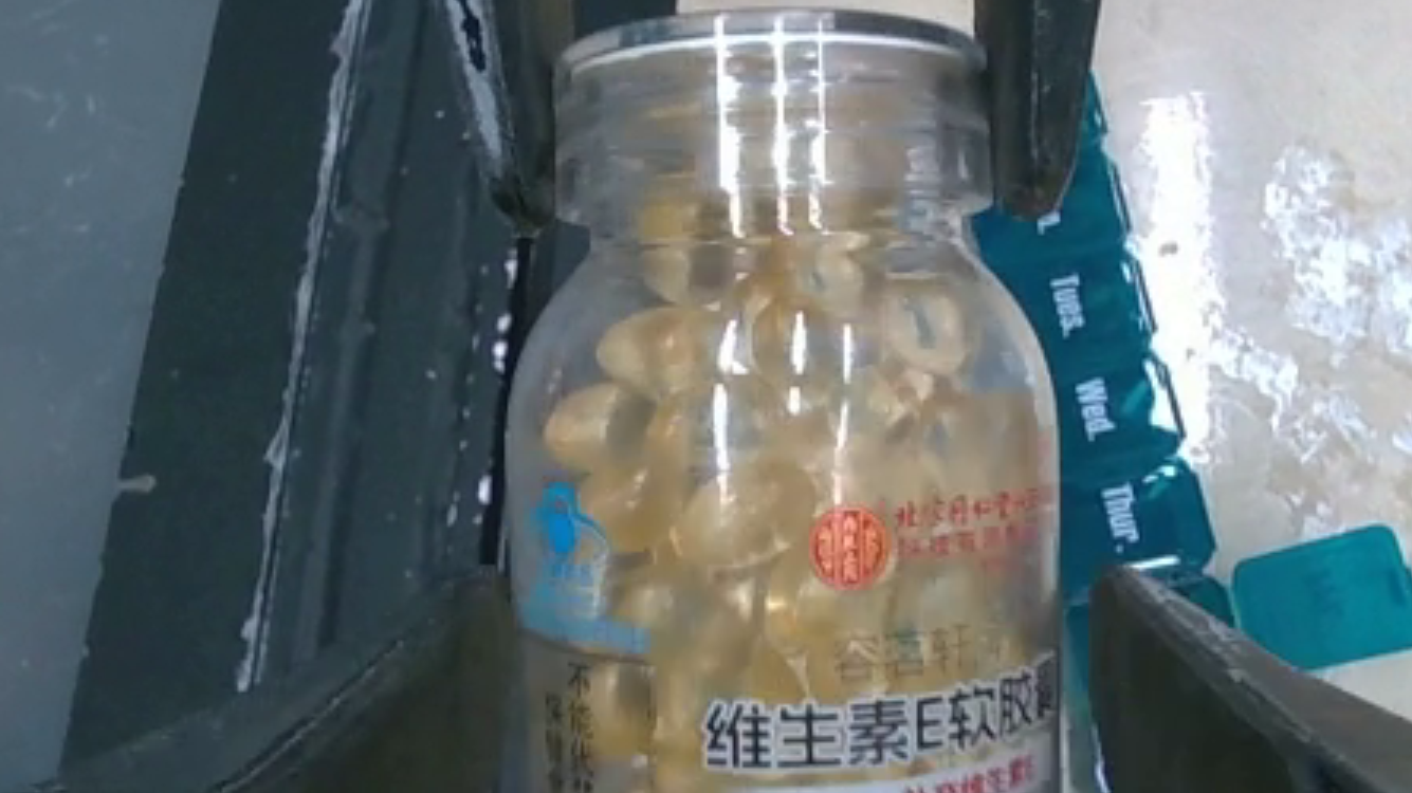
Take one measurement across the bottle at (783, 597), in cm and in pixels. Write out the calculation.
Actual size ≈ 4.4 cm
Opposite edges: (515, 602), (1054, 593)
Size in pixels = √((1054 - 515)² + (602 - 593)²) = 539 px
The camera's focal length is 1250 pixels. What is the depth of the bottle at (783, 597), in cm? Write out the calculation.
Depth = focal length × actual size / size in pixels = 1250 × 4.4 / 539 = 10.2 cm
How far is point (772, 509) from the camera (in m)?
0.093
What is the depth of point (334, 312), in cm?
36.6
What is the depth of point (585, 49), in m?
0.107
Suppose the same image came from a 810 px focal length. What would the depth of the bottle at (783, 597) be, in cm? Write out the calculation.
Depth = focal length × actual size / size in pixels = 810 × 4.4 / 539 = 6.6 cm
